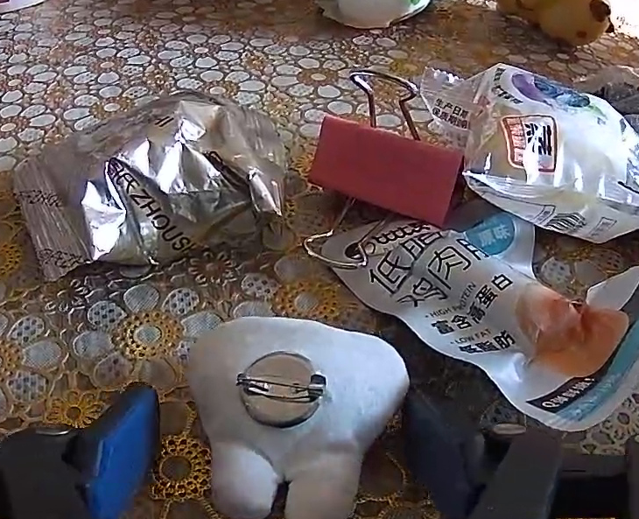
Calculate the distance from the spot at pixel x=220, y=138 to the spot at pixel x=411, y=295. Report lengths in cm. 8 centimetres or so.
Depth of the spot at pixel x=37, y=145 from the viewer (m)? About 0.26 metres.
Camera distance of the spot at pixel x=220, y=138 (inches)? 8 inches, roughly.
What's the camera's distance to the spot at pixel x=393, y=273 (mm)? About 202 millimetres from the camera.
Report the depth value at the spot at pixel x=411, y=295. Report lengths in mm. Looks like 193 millimetres.
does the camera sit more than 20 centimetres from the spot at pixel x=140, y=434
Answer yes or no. No.
